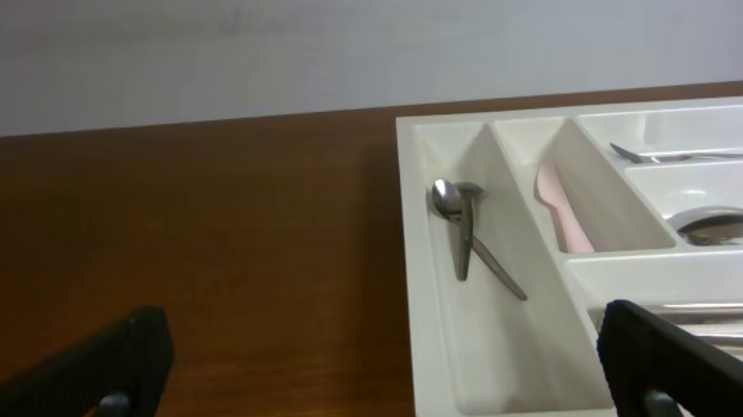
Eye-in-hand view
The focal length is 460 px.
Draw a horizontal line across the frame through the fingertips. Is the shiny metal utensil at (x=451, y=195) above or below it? above
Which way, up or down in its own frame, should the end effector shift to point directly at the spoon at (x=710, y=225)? down
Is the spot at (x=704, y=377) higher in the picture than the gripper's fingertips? no
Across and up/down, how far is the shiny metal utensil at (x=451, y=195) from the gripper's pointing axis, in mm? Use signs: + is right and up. [55, -131]
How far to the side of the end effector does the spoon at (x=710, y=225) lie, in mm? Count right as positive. 255
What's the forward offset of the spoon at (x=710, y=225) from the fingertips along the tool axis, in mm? 230
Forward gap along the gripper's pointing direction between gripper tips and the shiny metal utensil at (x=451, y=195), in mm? 285
